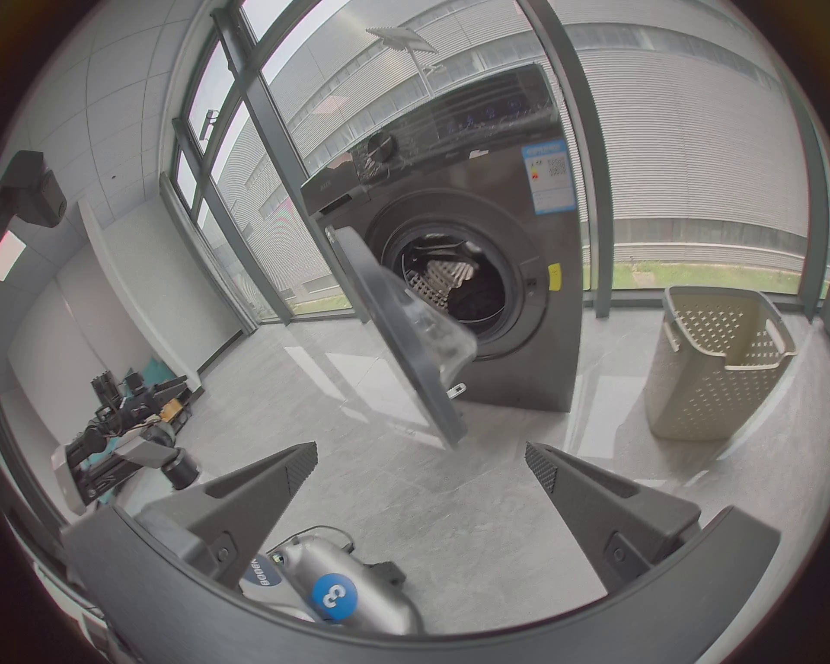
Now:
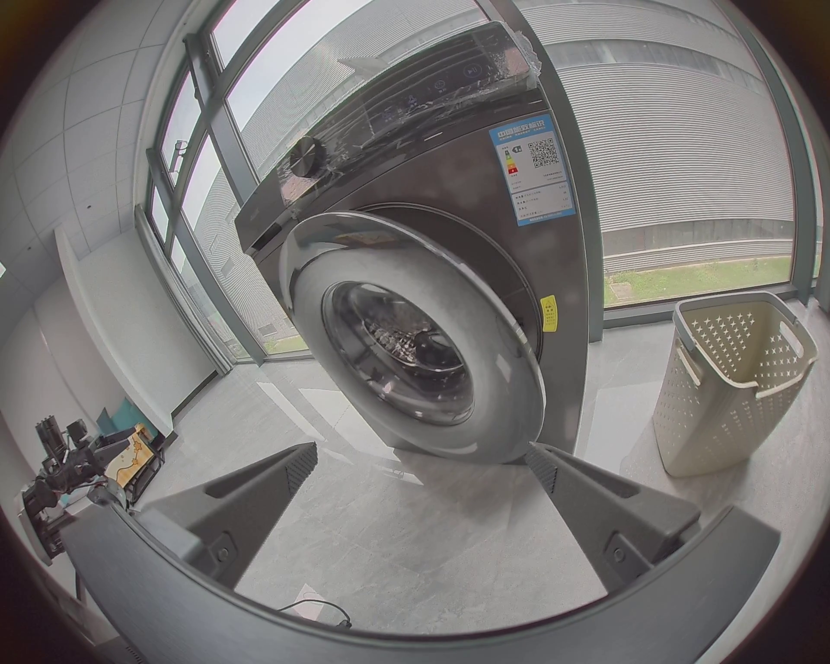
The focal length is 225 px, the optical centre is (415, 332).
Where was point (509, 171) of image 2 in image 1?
[532, 177]
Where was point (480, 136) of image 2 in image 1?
[514, 151]
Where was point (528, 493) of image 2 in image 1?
[532, 433]
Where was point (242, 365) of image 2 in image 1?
[267, 325]
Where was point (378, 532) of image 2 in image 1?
[403, 461]
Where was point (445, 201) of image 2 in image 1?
[486, 193]
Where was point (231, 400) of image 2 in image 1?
[259, 357]
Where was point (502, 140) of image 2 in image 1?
[530, 155]
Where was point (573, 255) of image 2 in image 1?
[572, 237]
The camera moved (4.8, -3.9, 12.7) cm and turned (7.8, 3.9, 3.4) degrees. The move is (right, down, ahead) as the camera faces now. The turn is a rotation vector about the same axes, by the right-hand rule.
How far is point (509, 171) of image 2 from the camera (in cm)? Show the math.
Match in image 1: (532, 177)
Lens distortion: too large to triangulate
Depth by eye ≈ 19.4 cm
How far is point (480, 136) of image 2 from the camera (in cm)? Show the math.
Match in image 1: (514, 151)
Lens distortion: too large to triangulate
Depth by eye ≈ 18.2 cm
